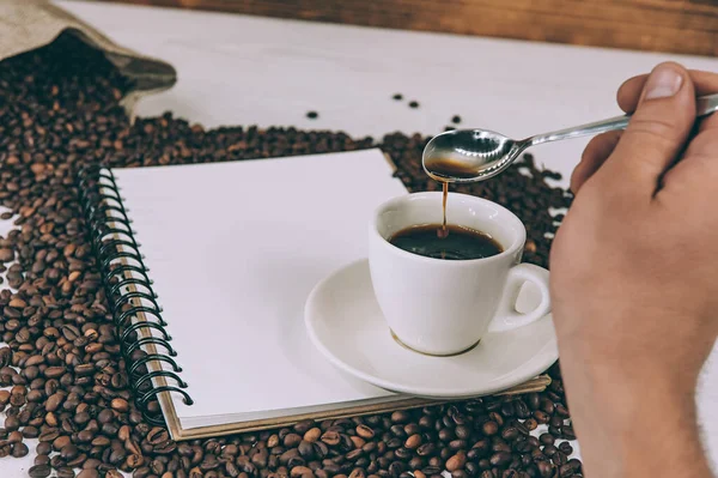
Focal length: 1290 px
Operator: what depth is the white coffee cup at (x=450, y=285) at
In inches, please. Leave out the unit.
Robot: 22.4
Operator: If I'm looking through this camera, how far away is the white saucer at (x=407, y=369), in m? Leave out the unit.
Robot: 0.593
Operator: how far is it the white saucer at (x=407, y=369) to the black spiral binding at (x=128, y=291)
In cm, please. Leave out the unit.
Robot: 15.1
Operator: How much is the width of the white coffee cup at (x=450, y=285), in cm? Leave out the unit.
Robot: 7.3
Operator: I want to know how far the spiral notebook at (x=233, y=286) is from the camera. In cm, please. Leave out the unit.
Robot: 65.5
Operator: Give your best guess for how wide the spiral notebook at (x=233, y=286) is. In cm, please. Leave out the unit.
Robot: 16.2
